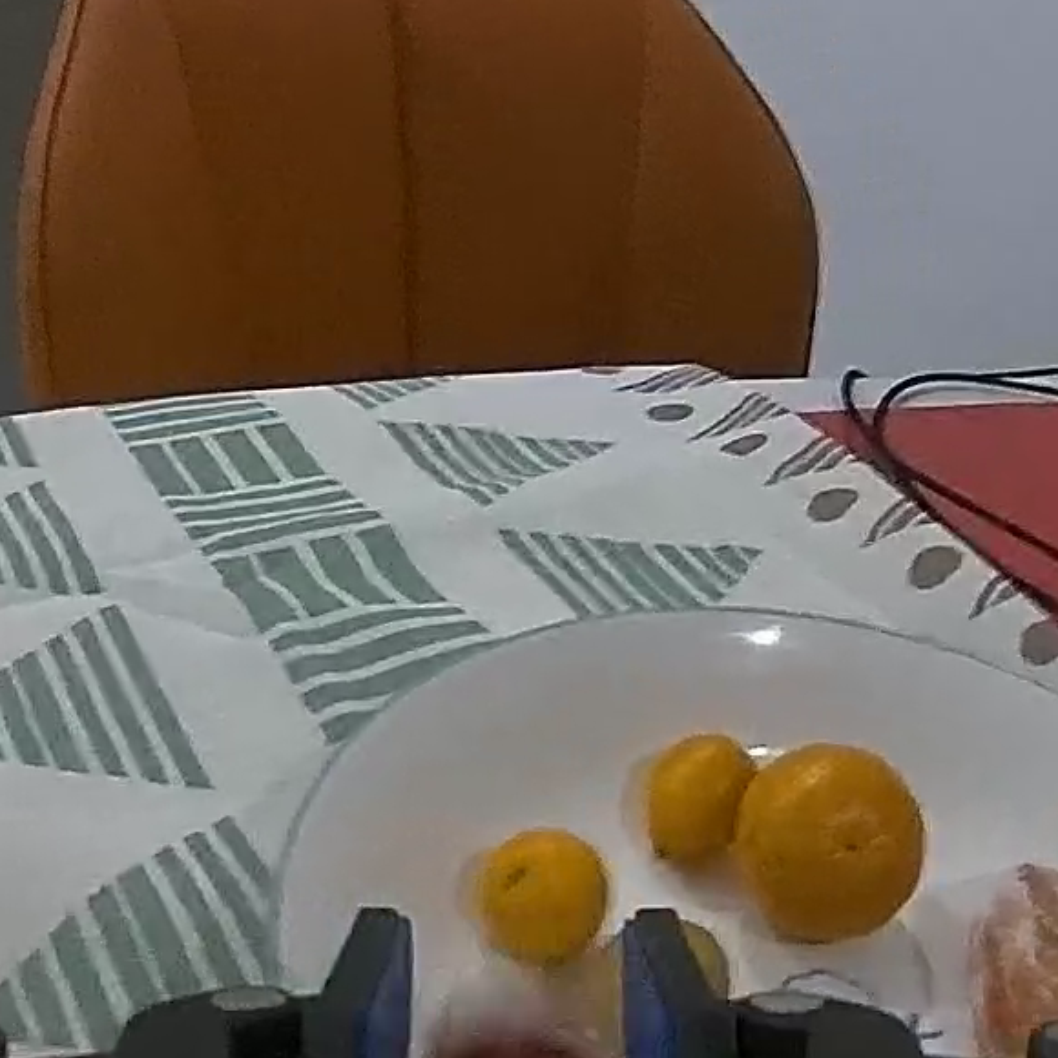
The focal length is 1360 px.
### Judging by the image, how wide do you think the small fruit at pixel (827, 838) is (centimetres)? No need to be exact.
4 cm

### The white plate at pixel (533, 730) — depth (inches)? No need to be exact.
That's 11 in.

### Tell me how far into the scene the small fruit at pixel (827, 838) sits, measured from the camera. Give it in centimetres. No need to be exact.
Maybe 26 cm.

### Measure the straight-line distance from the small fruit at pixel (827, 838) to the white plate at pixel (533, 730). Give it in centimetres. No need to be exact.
Estimated: 6 cm.

